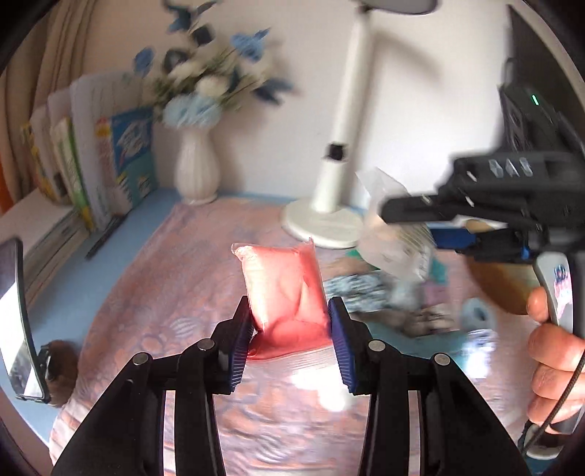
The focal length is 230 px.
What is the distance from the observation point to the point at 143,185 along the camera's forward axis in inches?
16.96

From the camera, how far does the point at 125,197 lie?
1.222 feet

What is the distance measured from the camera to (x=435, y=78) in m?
0.306

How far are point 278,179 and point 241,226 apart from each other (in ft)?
0.567

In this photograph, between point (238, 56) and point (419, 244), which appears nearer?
point (419, 244)

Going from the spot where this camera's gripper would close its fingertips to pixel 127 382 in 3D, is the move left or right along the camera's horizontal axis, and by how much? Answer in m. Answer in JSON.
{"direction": "left", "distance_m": 0.052}

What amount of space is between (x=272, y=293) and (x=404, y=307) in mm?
197

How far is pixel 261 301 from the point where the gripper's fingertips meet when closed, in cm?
2.8

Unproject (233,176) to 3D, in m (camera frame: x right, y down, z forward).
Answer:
(-0.127, -0.153, 0.480)

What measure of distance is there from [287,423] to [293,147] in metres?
0.458

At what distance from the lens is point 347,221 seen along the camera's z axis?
408 mm

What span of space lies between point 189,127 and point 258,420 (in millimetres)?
427

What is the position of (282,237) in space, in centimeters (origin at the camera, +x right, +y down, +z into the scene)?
(-1.1, -1.2, 36.0)

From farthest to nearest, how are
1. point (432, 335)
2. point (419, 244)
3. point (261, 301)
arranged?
point (432, 335) → point (419, 244) → point (261, 301)

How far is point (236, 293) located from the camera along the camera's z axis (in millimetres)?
258

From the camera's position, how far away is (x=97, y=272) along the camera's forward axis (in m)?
0.251

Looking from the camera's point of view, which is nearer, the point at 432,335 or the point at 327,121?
the point at 432,335

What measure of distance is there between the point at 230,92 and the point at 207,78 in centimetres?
5.9

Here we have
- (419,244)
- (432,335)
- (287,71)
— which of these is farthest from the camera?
(287,71)

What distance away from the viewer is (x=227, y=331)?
8.3 cm

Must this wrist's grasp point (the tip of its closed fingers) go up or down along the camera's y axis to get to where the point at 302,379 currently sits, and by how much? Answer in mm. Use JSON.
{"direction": "down", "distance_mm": 94}

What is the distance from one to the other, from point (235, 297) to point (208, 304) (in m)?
0.034

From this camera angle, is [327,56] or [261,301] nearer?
[261,301]

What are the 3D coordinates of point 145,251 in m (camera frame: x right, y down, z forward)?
(-0.211, 0.011, 0.282)

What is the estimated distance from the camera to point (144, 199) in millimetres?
438

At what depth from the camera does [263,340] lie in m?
0.100

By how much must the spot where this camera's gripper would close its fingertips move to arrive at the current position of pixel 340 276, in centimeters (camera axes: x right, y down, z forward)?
(5.8, 0.2, 11.9)
